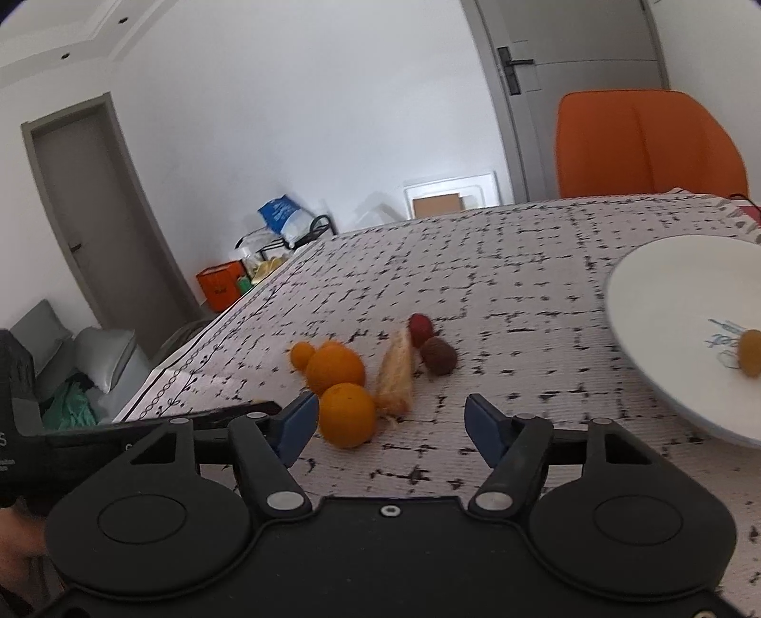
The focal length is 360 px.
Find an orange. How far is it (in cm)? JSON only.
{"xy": [346, 415], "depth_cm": 18.9}
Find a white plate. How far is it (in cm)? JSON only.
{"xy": [666, 304], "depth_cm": 19.4}
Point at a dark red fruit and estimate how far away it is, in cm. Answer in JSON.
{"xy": [421, 328], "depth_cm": 25.6}
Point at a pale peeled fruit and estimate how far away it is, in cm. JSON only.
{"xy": [395, 375], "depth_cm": 20.3}
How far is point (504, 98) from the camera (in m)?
1.320
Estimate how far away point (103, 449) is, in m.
0.108
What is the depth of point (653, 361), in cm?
16.3
